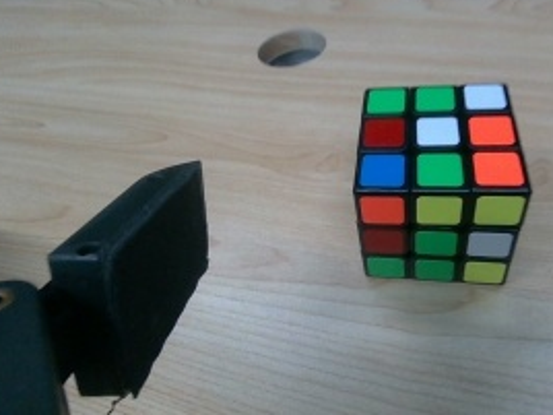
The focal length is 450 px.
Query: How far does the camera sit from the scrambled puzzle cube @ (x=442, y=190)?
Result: From where the picture was taken, the scrambled puzzle cube @ (x=442, y=190) is about 14.2 cm away.
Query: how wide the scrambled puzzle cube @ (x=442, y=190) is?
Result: For the scrambled puzzle cube @ (x=442, y=190), the width is 5.4 cm.
